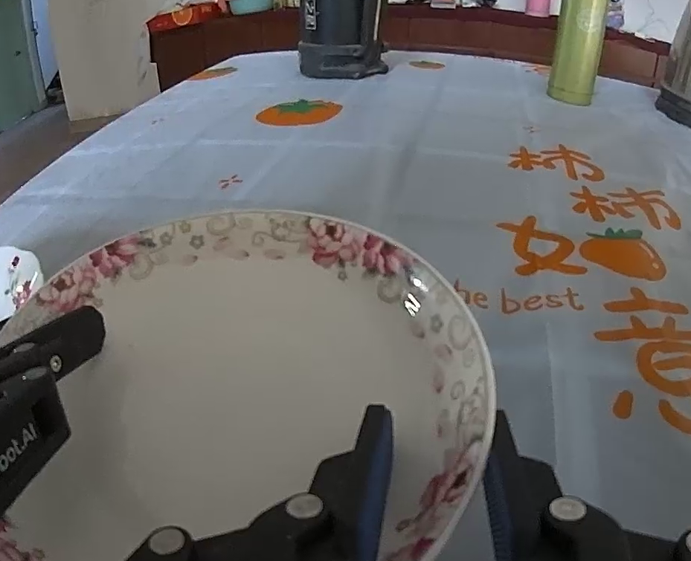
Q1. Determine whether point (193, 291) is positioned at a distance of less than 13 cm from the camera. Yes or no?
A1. no

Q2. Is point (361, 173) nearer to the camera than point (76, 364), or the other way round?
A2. point (76, 364)

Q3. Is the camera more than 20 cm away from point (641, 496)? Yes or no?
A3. no

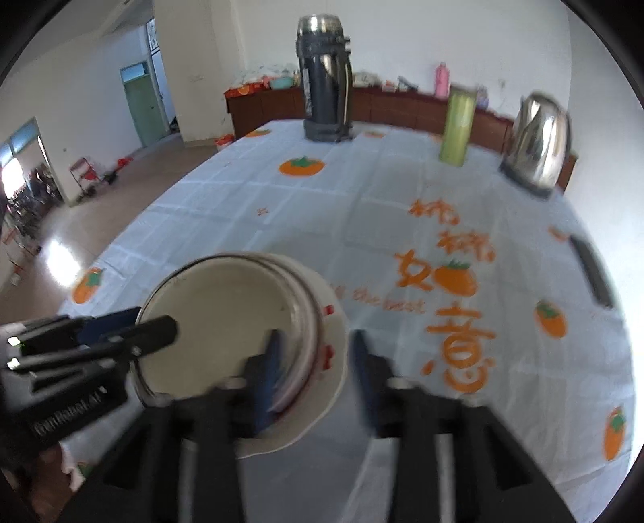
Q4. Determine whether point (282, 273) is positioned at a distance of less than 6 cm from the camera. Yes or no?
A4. no

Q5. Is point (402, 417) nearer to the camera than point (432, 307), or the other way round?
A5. point (402, 417)

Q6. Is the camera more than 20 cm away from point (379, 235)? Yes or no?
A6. yes

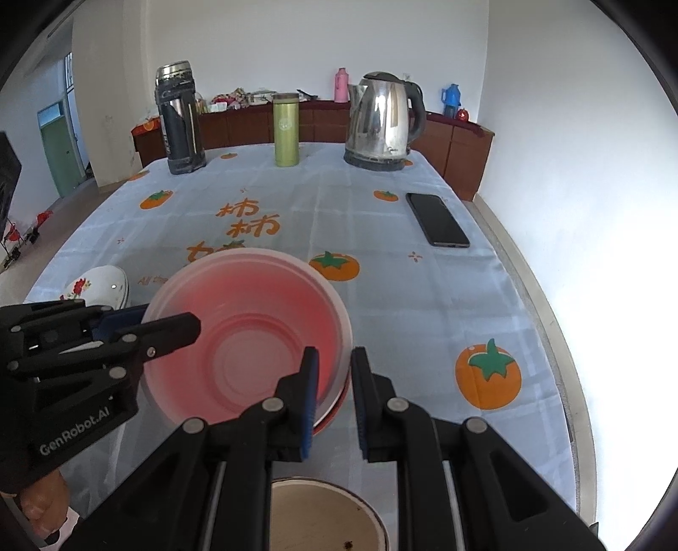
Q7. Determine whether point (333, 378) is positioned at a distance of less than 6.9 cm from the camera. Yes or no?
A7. no

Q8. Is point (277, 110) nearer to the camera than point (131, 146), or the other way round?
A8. point (277, 110)

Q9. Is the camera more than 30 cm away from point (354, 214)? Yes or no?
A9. yes

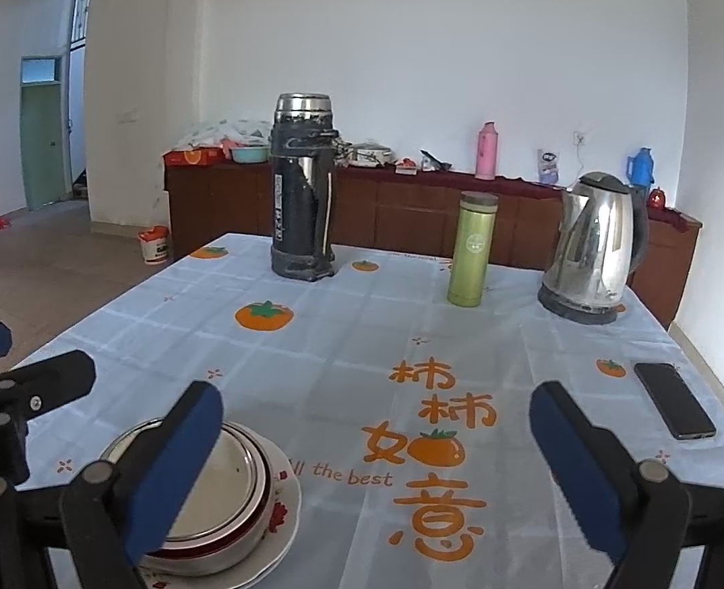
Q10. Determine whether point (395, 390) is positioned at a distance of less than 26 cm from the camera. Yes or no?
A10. no

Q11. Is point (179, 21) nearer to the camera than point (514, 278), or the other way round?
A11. point (514, 278)

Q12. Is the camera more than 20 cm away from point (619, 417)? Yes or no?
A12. yes

